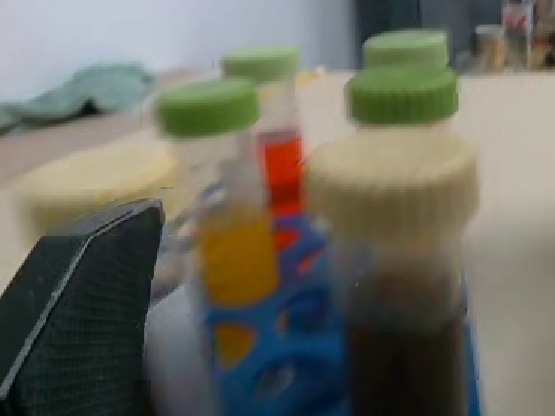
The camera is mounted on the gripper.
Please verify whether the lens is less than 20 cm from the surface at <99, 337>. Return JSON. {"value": true}
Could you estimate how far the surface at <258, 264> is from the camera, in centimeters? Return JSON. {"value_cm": 21.2}
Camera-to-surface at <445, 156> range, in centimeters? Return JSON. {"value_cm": 12.1}
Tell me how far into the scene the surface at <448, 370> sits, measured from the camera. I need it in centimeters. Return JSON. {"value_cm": 13.3}
